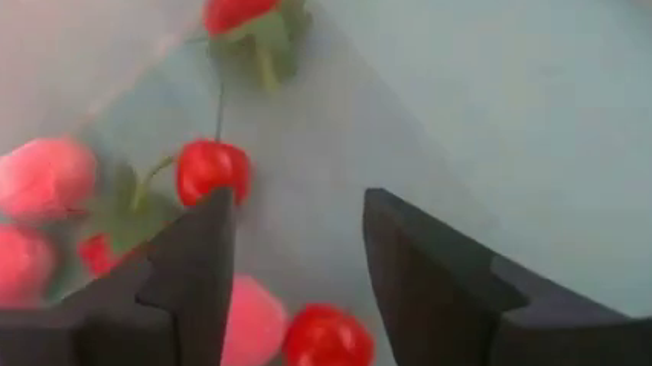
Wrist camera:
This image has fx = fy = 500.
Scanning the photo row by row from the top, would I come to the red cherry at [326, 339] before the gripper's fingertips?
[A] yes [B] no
B
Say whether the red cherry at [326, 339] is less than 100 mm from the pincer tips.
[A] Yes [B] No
A
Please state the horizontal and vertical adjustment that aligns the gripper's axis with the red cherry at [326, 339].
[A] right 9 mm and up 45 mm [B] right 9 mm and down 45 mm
B
